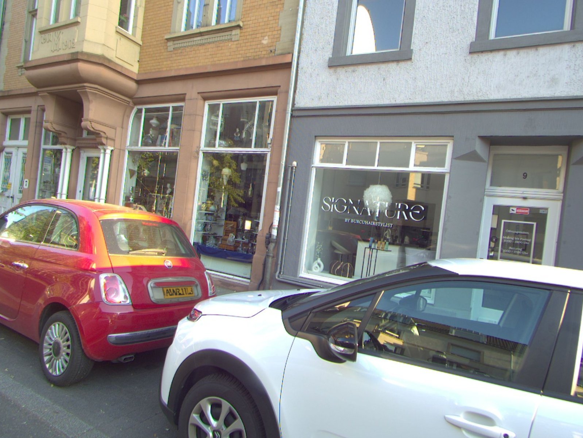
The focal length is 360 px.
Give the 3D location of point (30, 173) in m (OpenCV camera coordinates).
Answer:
(-8.10, -1.36, 11.26)

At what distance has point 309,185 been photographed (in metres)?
6.66

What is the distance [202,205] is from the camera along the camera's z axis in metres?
8.32

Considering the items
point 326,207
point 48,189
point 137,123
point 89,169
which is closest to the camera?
point 326,207

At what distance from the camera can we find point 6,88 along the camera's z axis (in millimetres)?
12342

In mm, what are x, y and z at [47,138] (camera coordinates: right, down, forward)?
(-7671, -2433, 11441)

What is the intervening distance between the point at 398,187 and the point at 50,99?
973 centimetres

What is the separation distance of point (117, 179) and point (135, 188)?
18.1 inches

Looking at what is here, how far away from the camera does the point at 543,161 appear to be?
18.1 feet

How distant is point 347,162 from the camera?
643cm

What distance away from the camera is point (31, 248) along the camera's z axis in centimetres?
347

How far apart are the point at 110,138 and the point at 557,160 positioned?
9227mm

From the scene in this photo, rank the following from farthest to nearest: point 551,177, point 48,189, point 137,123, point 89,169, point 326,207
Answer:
point 48,189 → point 89,169 → point 137,123 → point 326,207 → point 551,177

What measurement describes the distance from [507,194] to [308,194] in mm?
3251

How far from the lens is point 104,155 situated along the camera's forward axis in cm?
913

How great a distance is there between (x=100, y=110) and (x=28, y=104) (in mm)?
4827

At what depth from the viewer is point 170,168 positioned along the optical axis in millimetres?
15745

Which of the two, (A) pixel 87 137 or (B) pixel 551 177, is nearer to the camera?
(B) pixel 551 177

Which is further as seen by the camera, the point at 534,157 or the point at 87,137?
the point at 87,137

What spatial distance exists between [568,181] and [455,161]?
1600 millimetres

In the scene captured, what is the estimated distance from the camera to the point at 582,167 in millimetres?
4890

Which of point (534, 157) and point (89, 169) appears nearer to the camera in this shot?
point (534, 157)

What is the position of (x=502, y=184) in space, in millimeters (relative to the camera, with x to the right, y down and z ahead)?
(3355, -517, 5703)
